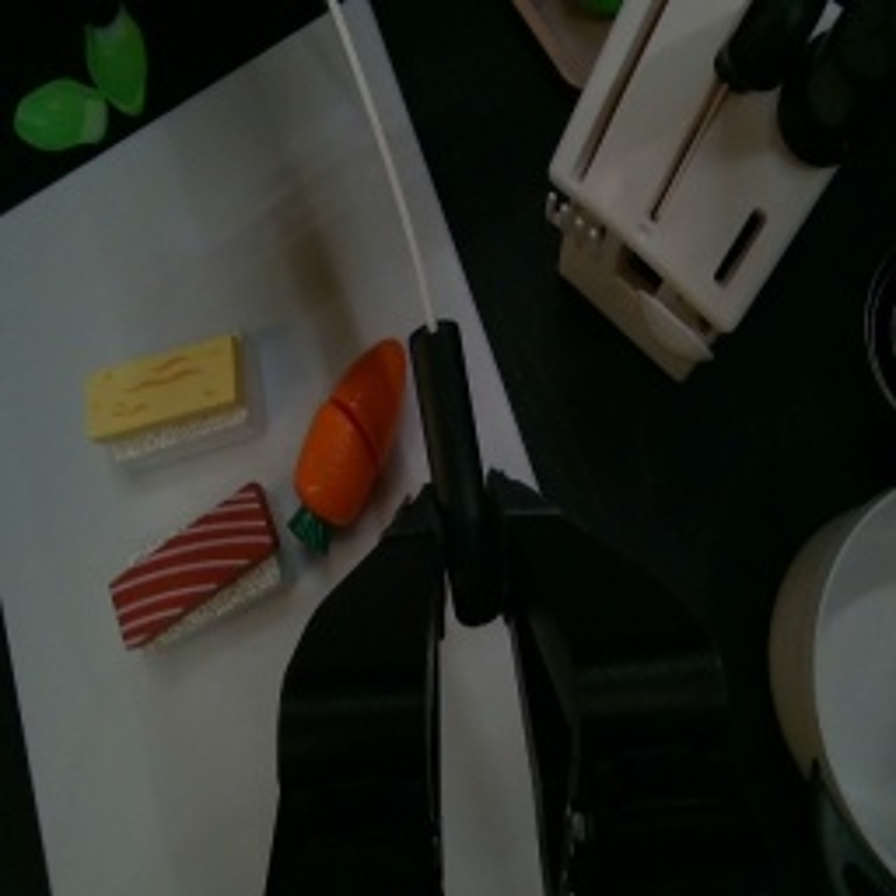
To pick up the carrot near [348, 446], how wide is it across? Around 3.4cm across.
How far is the white cutting board near [260, 208] from me, looking through this camera? Close to 31.6cm.
what is distance of the yellow-topped block near [204, 379] to the camera 27.0cm.
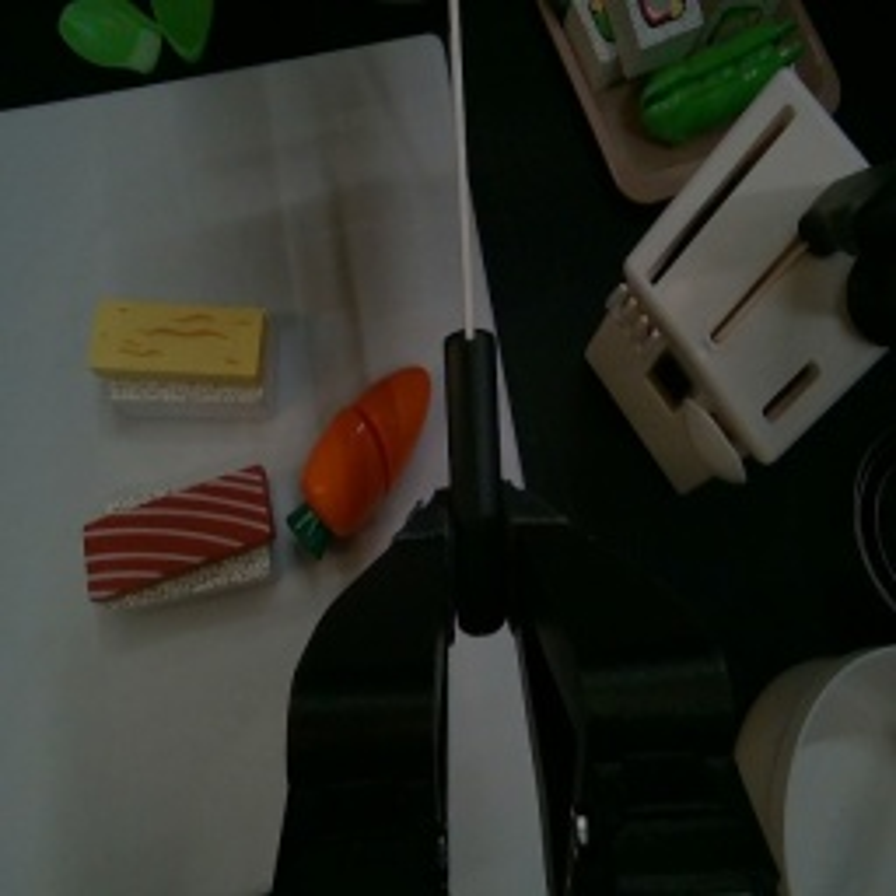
How far is the yellow-topped block near [159, 341] from me, looking through this camera? Close to 26.2cm.
what is distance of the carrot near [369, 442] to the camera 25.3cm.
